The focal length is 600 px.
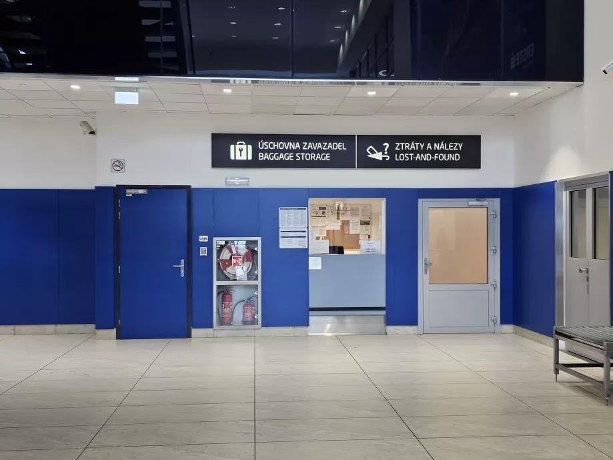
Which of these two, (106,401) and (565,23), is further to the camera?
(565,23)

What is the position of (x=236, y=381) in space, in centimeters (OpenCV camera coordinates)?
(-66, 143, 567)

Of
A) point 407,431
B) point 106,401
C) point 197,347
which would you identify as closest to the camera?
point 407,431

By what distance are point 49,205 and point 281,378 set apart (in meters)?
4.63

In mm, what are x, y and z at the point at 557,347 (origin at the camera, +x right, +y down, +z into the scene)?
(2329, 1090, 5557)

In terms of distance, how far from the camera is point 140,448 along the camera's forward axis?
12.7 feet

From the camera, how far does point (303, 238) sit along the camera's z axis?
26.8 ft

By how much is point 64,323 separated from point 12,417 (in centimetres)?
407

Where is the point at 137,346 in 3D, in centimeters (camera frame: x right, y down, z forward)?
(-211, 146, 747)

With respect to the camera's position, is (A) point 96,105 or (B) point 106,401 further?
(A) point 96,105

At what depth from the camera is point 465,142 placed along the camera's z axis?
830 cm

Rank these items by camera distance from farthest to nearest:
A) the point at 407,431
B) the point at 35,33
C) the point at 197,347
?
1. the point at 197,347
2. the point at 35,33
3. the point at 407,431

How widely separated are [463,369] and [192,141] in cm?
452

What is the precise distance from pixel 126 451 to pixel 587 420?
3.28m

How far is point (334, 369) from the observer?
6.16 metres

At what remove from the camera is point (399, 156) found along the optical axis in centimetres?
825

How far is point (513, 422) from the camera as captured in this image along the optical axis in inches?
172

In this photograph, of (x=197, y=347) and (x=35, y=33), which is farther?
(x=197, y=347)

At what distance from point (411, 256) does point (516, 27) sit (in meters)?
3.24

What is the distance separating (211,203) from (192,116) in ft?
3.91

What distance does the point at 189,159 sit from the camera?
8.07m

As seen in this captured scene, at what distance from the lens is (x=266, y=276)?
320 inches

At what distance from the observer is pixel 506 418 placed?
447 cm
